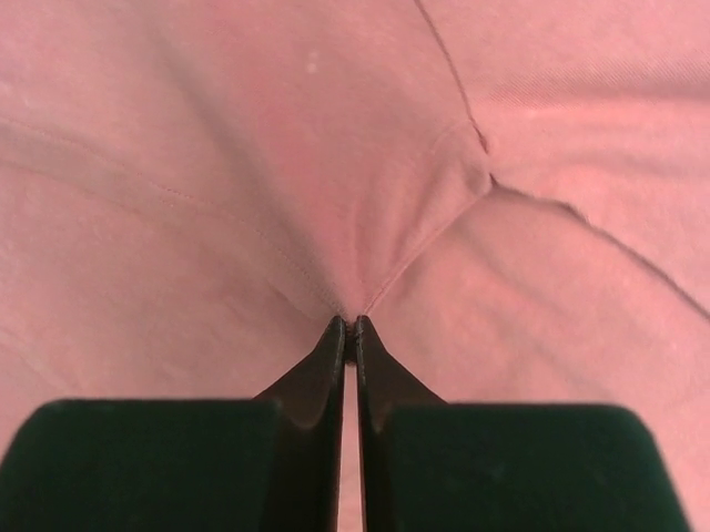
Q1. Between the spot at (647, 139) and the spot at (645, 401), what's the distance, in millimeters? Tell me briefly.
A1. Somewhere around 108 mm.

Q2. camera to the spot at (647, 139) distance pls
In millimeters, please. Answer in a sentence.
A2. That's 150 mm.

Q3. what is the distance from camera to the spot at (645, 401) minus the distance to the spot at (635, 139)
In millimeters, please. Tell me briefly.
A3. 31 mm farther.

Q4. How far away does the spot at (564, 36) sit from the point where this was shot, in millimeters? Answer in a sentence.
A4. The spot at (564, 36) sits about 142 mm away.

